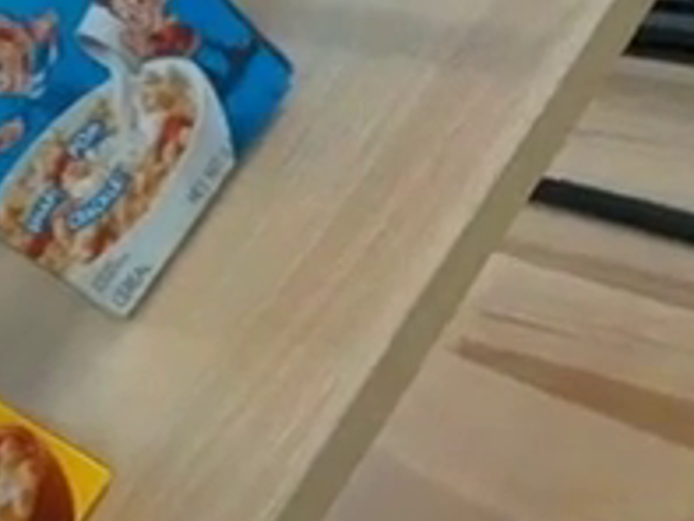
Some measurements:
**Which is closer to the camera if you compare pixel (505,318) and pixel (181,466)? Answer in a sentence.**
Pixel (181,466) is the nearer one.

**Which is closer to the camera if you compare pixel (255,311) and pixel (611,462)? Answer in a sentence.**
Pixel (255,311) is the nearer one.

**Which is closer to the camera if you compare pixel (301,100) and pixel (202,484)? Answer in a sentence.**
Pixel (202,484) is the nearer one.

